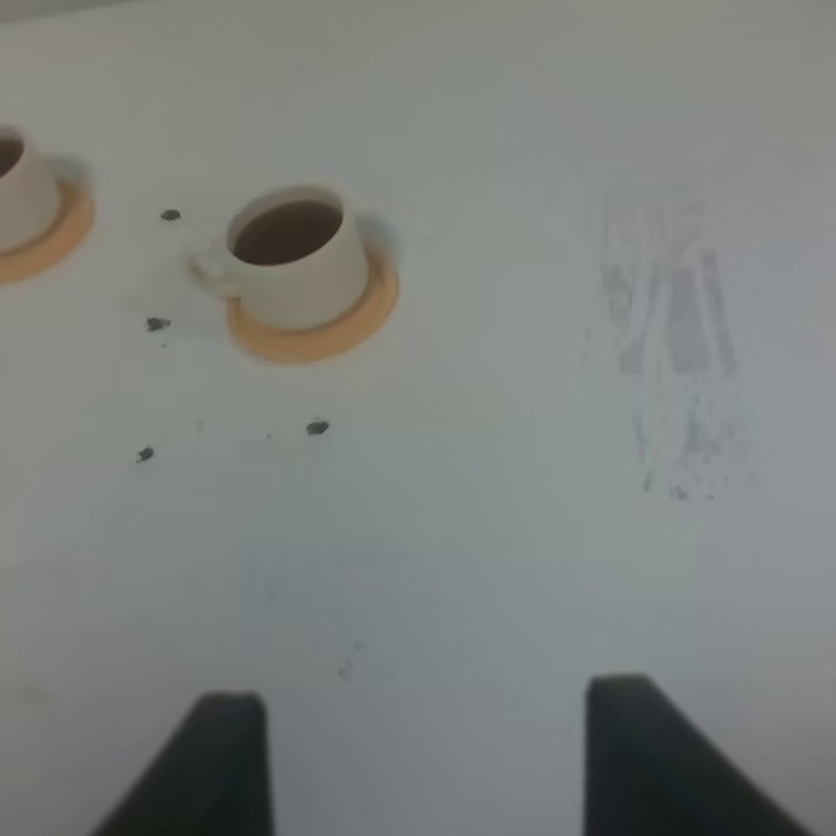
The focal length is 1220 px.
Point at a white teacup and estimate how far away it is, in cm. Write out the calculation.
Position in the image: (292, 257)
Edges: (242, 208), (339, 316)
Span in the image = sqrt((339 - 242)^2 + (316 - 208)^2) = 145 px
Real span: about 6.0 cm
Distance from the camera = focal length * real span / span in the image = 1220 * 6.0 / 145 = 50.5 cm
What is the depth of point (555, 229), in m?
0.523
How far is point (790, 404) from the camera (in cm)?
43.7
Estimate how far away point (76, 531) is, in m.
0.470
